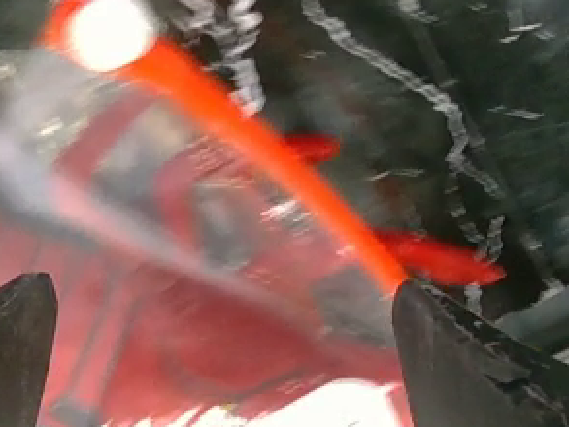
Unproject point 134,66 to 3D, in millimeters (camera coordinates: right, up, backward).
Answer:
(-32, 31, -159)

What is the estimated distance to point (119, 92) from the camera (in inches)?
9.26

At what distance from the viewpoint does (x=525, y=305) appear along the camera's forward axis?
0.275 meters

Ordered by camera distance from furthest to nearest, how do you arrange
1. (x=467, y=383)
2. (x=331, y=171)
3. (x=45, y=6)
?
(x=331, y=171) → (x=45, y=6) → (x=467, y=383)

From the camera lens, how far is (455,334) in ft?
0.389

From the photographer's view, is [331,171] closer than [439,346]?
No

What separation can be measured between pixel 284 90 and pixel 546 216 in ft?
0.324

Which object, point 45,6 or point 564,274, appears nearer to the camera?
point 45,6

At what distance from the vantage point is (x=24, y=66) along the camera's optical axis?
9.32 inches

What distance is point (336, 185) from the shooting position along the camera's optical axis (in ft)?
0.836

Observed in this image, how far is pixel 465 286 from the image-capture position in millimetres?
270

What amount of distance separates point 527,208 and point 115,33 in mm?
160

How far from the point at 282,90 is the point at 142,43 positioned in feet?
0.291

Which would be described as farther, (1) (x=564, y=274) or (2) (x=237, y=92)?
(1) (x=564, y=274)

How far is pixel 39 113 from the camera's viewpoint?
0.782 feet

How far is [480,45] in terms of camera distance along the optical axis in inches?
9.30

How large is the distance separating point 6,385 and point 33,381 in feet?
0.063

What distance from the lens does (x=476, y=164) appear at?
0.828 feet

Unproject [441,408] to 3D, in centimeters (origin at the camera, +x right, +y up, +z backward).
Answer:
(2.3, -2.9, -11.5)

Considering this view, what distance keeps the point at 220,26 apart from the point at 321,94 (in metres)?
0.038

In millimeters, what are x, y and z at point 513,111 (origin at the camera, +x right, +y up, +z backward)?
(72, 33, -245)

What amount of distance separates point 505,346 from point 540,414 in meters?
0.027

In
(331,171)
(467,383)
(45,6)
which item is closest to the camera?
(467,383)
